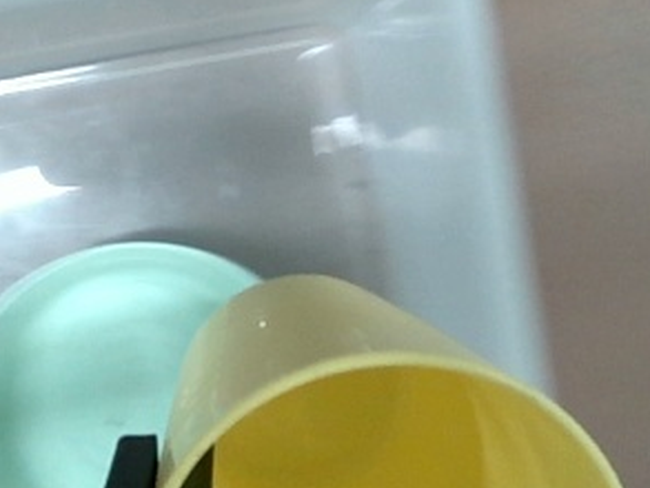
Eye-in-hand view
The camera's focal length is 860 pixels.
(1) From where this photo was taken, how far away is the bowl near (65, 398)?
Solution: approximately 305 millimeters
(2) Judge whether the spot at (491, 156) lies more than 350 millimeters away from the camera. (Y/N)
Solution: N
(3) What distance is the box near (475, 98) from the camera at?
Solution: approximately 224 millimeters
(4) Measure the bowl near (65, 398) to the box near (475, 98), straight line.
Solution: approximately 180 millimeters
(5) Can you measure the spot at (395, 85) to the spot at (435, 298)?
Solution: approximately 72 millimeters
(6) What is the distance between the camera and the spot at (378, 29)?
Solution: approximately 294 millimeters
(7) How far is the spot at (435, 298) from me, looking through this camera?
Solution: approximately 295 millimeters
